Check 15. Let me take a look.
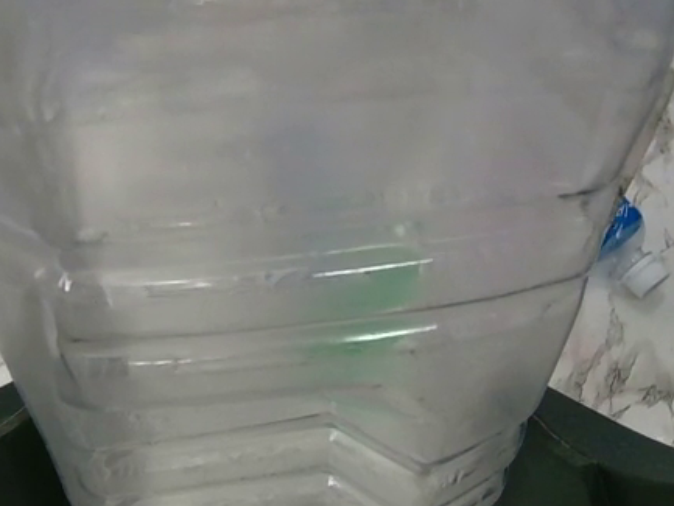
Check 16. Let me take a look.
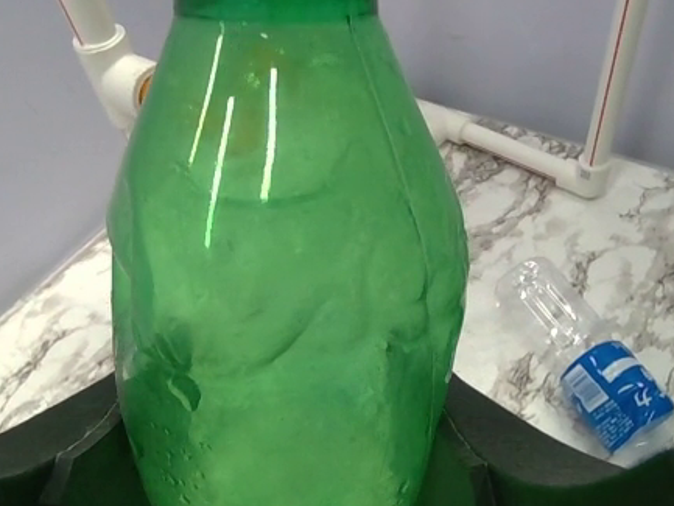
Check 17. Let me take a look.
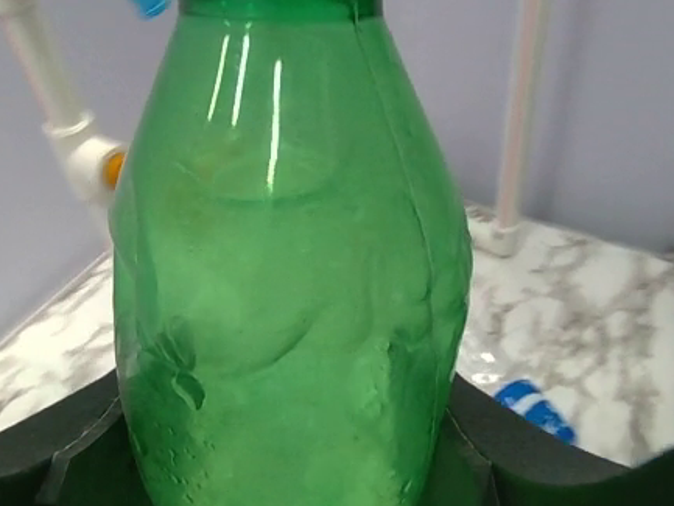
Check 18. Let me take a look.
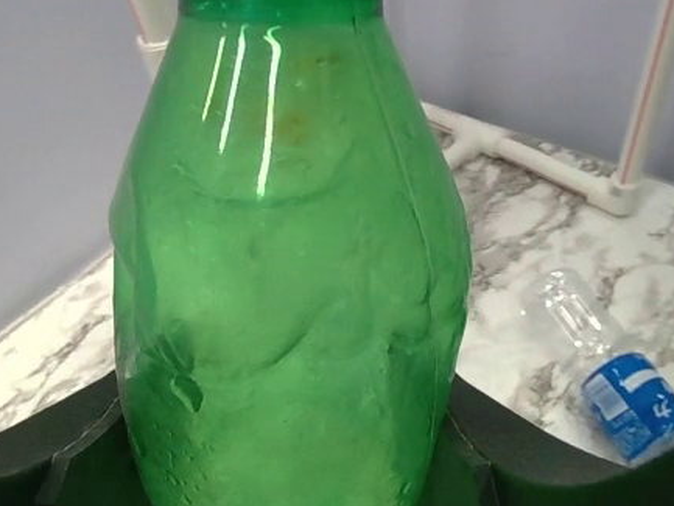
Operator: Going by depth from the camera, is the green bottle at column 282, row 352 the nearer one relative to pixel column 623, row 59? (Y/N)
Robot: Y
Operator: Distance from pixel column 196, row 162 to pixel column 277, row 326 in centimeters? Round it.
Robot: Approx. 2 centimetres
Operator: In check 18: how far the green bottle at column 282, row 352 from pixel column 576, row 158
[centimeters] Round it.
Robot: Approx. 76 centimetres
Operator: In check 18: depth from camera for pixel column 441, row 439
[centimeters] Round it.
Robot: Approx. 9 centimetres
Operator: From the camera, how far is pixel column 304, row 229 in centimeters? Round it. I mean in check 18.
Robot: Approx. 7 centimetres
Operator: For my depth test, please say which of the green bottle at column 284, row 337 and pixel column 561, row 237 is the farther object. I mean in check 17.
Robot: Pixel column 561, row 237
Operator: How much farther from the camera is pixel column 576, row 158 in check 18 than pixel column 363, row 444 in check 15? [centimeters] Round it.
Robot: 69 centimetres
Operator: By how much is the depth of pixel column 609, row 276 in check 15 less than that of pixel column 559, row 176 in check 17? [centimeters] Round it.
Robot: 30 centimetres
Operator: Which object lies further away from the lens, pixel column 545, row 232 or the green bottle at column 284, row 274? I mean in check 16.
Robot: Pixel column 545, row 232
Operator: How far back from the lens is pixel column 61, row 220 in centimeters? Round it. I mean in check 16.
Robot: Approx. 71 centimetres
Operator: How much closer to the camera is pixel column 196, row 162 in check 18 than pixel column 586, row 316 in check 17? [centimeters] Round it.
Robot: 62 centimetres
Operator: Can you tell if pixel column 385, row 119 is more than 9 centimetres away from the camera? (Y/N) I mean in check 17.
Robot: N
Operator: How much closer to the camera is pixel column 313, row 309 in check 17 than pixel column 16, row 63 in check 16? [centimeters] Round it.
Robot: 53 centimetres
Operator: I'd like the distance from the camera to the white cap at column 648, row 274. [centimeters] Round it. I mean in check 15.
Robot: Approx. 48 centimetres
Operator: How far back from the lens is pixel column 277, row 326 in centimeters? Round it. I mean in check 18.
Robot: Approx. 7 centimetres
